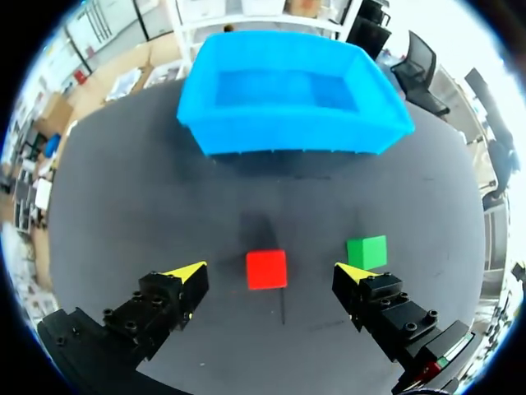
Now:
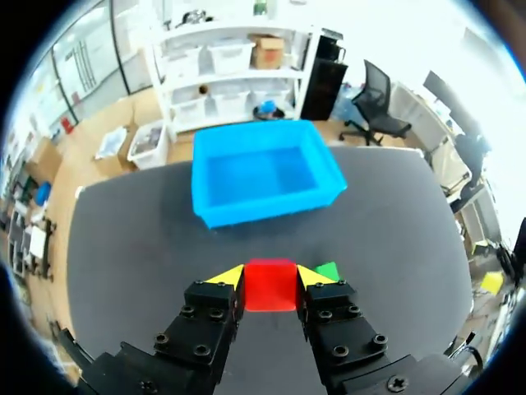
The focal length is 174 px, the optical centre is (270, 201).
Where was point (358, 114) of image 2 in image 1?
[396, 83]
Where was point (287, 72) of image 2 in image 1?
[324, 23]
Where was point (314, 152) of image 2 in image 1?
[365, 84]
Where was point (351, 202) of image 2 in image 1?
[401, 158]
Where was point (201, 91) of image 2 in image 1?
[226, 30]
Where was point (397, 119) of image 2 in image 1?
[436, 99]
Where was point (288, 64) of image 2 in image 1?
[325, 16]
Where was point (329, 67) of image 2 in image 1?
[371, 30]
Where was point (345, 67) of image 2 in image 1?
[388, 33]
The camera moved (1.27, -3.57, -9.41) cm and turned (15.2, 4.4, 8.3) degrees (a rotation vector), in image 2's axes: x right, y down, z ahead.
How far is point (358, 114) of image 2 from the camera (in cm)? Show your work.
Match in image 1: (396, 83)
Lens distortion: too large to triangulate
Depth ~ 157.2 cm
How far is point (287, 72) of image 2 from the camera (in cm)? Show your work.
Match in image 1: (324, 23)
Lens distortion: too large to triangulate
Depth ~ 101.7 cm
